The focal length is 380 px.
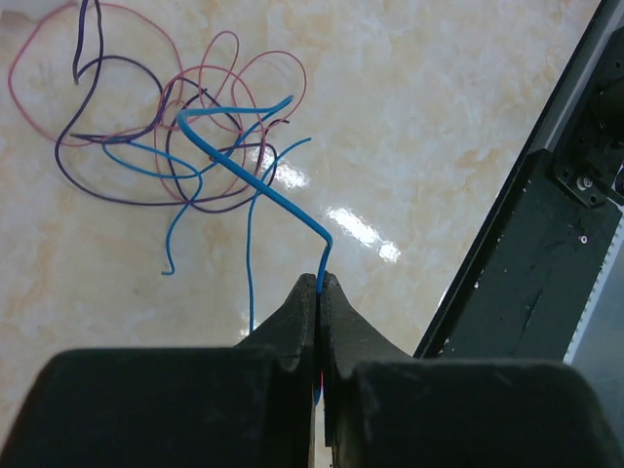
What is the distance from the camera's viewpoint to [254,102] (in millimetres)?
269

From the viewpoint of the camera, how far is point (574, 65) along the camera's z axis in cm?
37.6

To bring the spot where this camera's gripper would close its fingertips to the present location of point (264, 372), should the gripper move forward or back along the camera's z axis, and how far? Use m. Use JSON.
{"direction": "back", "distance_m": 0.113}

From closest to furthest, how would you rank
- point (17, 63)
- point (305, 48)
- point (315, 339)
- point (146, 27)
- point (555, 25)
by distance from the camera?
point (315, 339), point (17, 63), point (146, 27), point (305, 48), point (555, 25)

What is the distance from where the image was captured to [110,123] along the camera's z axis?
23.8 cm

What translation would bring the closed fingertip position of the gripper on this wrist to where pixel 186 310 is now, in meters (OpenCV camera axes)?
(-0.086, 0.030, 0.098)

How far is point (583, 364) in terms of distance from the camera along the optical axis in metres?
0.350

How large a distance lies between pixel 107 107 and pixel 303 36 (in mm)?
147

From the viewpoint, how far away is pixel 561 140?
355mm

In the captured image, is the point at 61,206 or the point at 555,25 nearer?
the point at 61,206

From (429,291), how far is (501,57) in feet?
0.744

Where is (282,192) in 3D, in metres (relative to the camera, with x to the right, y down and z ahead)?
(-0.025, -0.030, 0.272)

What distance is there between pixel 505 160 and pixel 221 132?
0.816 feet

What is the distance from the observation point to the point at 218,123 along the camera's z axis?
260 mm

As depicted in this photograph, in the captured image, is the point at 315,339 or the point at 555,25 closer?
the point at 315,339

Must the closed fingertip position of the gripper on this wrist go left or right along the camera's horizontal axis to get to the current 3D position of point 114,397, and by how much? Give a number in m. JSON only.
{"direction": "left", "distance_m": 0.018}

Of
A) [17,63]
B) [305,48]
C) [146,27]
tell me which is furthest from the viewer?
[305,48]

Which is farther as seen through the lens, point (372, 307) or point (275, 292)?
point (372, 307)

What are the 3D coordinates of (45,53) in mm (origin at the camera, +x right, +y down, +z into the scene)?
(-165, -110, 228)

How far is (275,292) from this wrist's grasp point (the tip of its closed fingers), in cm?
12.3

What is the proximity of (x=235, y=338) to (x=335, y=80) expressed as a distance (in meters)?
0.203

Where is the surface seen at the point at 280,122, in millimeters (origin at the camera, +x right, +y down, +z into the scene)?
(-26, -81, 274)

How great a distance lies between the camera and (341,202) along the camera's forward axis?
28.7 centimetres

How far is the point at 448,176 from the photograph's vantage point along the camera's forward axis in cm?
32.0

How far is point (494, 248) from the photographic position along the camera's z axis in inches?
13.00

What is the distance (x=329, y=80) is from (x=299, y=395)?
278 millimetres
